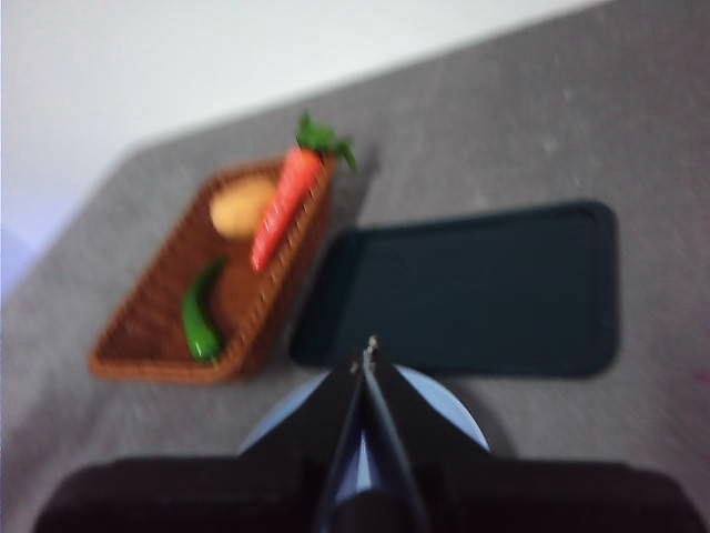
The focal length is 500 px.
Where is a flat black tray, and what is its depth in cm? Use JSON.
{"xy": [472, 289], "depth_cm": 40.6}
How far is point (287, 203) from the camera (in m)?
0.505
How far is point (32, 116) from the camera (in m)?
0.954
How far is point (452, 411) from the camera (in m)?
0.337
